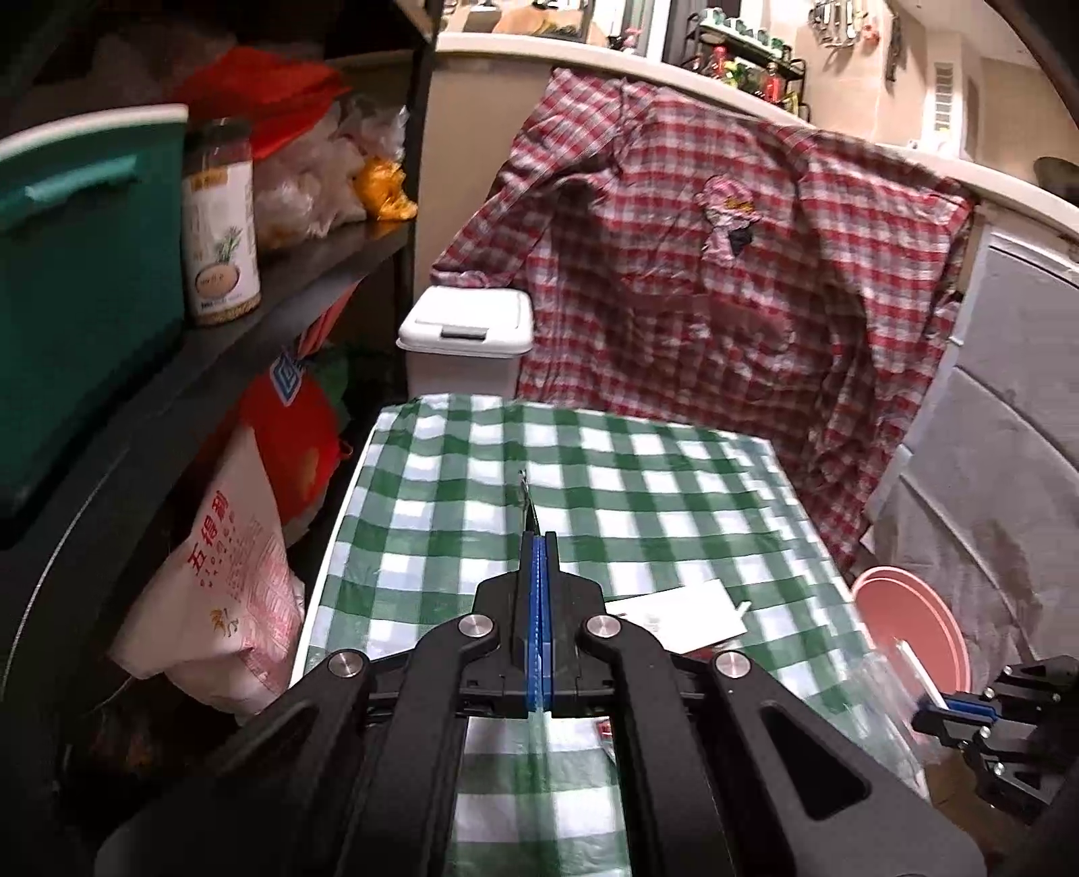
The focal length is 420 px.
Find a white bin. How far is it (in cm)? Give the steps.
Pixel: (466, 339)
Edges: (397, 341), (532, 343)
Apparent size = √((532 - 397)² + (343 - 341)²) = 135 px
True size ≈ 19.2 cm
Distance from the camera = focal length · true size / apparent size = 420 · 19.2 / 135 = 59.7 cm
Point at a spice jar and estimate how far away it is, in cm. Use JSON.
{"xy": [226, 227], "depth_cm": 19.7}
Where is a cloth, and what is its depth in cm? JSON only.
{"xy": [717, 269], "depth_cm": 61.2}
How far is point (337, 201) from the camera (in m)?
0.514
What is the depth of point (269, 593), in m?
0.326
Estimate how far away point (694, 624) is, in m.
0.239
